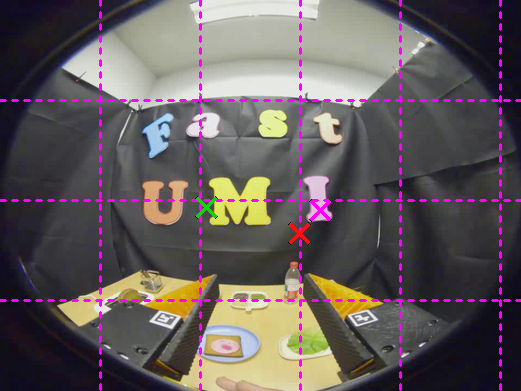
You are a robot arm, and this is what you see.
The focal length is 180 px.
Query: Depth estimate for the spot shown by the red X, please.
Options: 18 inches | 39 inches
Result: 39 inches
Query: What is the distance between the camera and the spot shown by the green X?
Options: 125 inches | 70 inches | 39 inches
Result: 39 inches
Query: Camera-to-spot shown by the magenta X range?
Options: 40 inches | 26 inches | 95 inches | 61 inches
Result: 40 inches
